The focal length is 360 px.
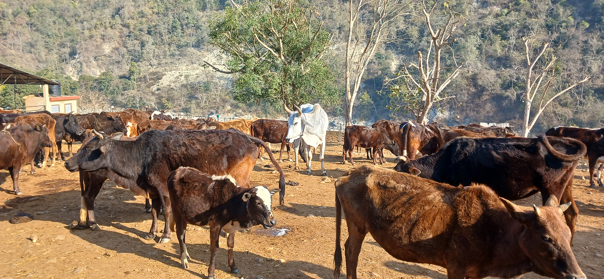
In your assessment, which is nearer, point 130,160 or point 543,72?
point 130,160

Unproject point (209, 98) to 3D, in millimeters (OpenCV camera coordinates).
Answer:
(-17542, -7740, 68625)

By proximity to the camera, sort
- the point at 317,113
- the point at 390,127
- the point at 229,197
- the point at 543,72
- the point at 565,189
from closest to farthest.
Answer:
the point at 229,197 < the point at 565,189 < the point at 317,113 < the point at 390,127 < the point at 543,72

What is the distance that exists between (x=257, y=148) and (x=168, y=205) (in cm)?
210

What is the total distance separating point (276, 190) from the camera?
5551 millimetres

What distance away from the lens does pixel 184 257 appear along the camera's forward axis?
5.56 m

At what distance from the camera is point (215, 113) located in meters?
66.6

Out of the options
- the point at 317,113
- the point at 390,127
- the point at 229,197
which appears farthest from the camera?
the point at 390,127

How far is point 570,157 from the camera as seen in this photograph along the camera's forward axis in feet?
19.6

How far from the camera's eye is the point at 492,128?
16.9 meters

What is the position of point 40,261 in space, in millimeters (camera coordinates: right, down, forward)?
(-4132, 1917, 5727)

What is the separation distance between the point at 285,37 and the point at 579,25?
1973 inches

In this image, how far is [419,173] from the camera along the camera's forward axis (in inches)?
246

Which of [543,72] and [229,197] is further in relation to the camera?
[543,72]

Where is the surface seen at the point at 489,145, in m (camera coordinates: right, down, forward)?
(3.45, 0.11, 6.69)

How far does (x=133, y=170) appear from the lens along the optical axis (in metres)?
7.21

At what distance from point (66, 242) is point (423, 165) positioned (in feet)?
21.5

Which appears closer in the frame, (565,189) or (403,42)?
(565,189)

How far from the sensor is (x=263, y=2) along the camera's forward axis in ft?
78.8

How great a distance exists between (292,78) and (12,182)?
535 inches

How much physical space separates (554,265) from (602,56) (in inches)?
2214

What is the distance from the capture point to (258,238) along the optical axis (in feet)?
22.5

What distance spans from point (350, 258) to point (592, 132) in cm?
1102
